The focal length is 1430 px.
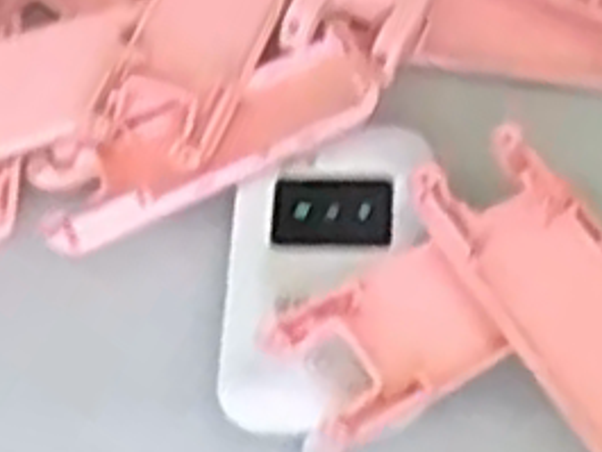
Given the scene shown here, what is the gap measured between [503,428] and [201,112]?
5.01 inches

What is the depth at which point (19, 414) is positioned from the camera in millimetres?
403

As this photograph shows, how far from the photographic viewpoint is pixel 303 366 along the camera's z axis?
39.0cm

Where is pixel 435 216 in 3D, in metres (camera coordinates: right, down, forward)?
(0.037, -0.003, 0.395)

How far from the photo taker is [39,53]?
1.460ft

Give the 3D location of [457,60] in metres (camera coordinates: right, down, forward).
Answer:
(0.049, -0.052, 0.447)

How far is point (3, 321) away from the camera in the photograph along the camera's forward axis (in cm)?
41.7

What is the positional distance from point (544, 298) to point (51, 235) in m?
0.141

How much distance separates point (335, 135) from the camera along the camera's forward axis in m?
0.417

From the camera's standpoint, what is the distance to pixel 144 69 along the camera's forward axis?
0.434 meters

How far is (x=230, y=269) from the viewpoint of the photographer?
411 mm

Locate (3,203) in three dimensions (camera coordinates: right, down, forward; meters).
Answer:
(-0.087, -0.007, 0.429)

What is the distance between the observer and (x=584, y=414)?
0.374 meters

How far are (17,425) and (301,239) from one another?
0.303 feet

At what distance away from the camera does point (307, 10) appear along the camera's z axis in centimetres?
44.3
